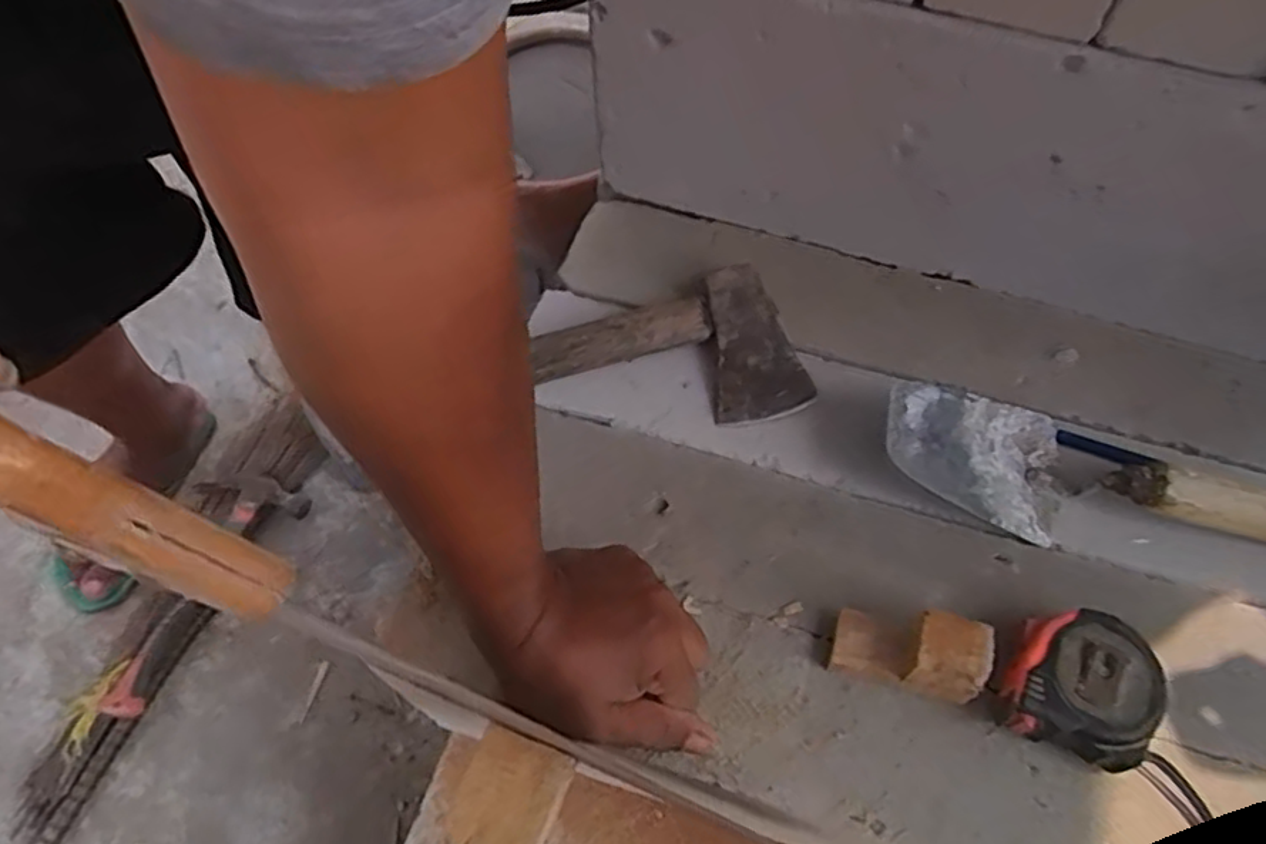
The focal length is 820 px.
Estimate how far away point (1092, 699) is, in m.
0.447
